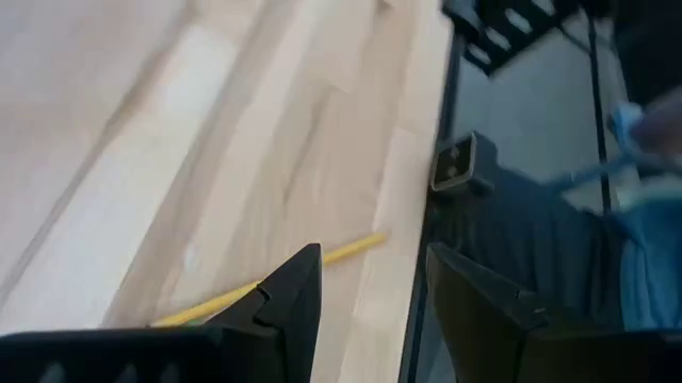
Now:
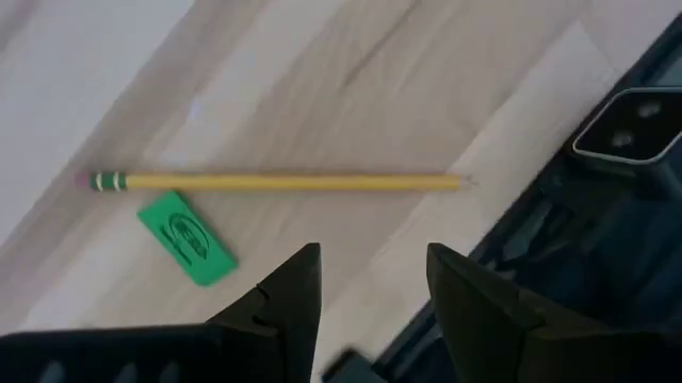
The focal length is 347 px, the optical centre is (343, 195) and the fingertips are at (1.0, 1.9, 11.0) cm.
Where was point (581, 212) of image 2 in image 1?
[457, 219]
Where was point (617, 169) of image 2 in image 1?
[459, 189]
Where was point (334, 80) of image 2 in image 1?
[277, 200]
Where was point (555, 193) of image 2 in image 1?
[439, 217]
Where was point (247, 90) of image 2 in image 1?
[222, 228]
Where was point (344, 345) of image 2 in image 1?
out of view
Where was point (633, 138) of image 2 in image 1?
[456, 169]
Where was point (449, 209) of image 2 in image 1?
[385, 255]
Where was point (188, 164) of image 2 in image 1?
[195, 296]
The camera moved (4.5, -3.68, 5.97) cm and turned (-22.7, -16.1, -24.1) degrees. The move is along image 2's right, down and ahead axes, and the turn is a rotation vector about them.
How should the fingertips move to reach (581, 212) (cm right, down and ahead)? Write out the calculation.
Same point in image 1: (457, 219)
Lens distortion: small
With the camera's turn undone = (457, 219) rotated by (22.7, 16.1, 24.1) degrees = (589, 151)
Disparity in y = 151 - 212 = -61 px
Pixels from centre = 151 - 195 = -44 px
Depth = (focal length · move down - pixels from centre · move ahead) / disparity = (347 · (-3.68) - (-44) · 5.97) / (-61) = (-1276.96 - (-262.68)) / (-61) = -1014.28 / (-61) = 16.6 cm
Right of the camera = (x - centre x) · depth / focal length = (581 - 343) · 16.6 / 347 = 11.4 cm
Down from the camera = (y - centre y) · depth / focal length = (212 - 195) · 16.6 / 347 = 0.8 cm
Offset = (right, down, depth) - fingertips = (11.4, 0.8, 16.6) - (1.0, 1.9, 11.0) = (10.4, -1.1, 5.6) cm
Between the fingers? no
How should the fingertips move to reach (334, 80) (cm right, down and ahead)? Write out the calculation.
Same point in image 1: (277, 200)
Lens distortion: small
With the camera's turn undone = (277, 200) rotated by (22.7, 16.1, 24.1) degrees = (407, 51)
Disparity in x = 407 - 334 = 73 px
Pixels from centre = 407 - 343 = 64 px
Depth = (focal length · move right - pixels from centre · move ahead) / disparity = (347 · 4.5 - 64 · 5.97) / 73 = (1561.5 - 382.08) / 73 = 1179.42 / 73 = 16.2 cm
Right of the camera = (x - centre x) · depth / focal length = (334 - 343) · 16.2 / 347 = -0.4 cm
Down from the camera = (y - centre y) · depth / focal length = (80 - 195) · 16.2 / 347 = -5.4 cm
Offset = (right, down, depth) - fingertips = (-0.4, -5.4, 16.2) - (1.0, 1.9, 11.0) = (-1.4, -7.3, 5.2) cm
Between the fingers? no
